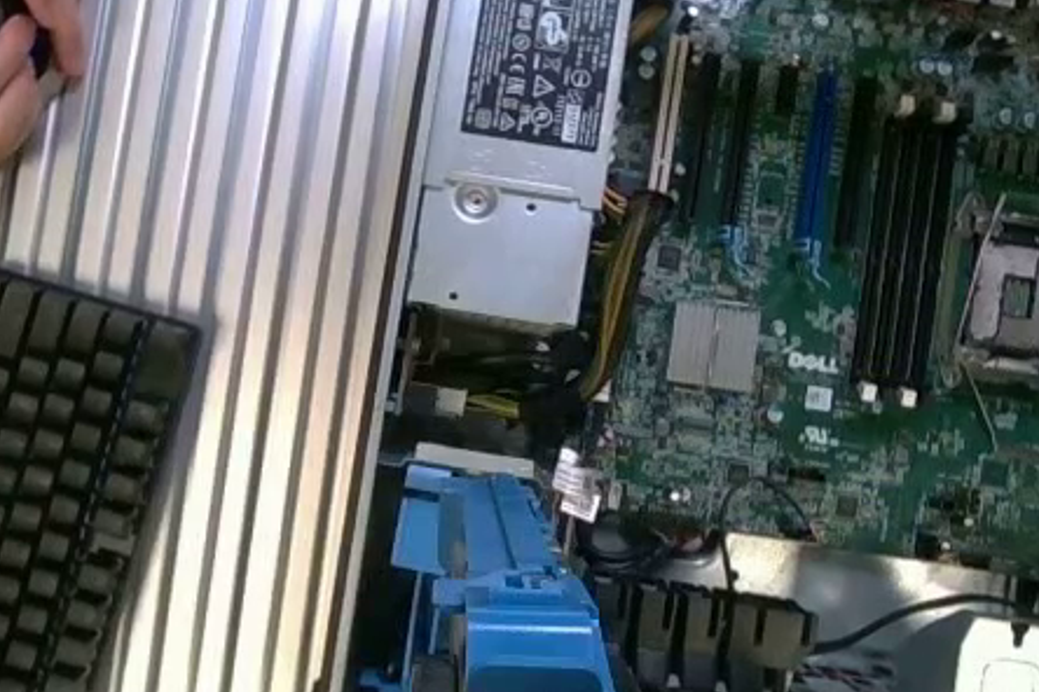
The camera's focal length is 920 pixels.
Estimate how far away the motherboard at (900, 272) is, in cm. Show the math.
Actual size: about 28.9 cm
Endpoints: (880, 552), (920, 0)
Size in pixels = sqrt((920 - 880)^2 + (552 - 0)^2) = 553 px
Depth = focal length * actual size / size in pixels = 920 * 28.9 / 553 = 48.1 cm
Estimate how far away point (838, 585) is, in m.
0.479
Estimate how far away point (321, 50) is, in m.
0.505
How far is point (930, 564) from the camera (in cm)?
47.9
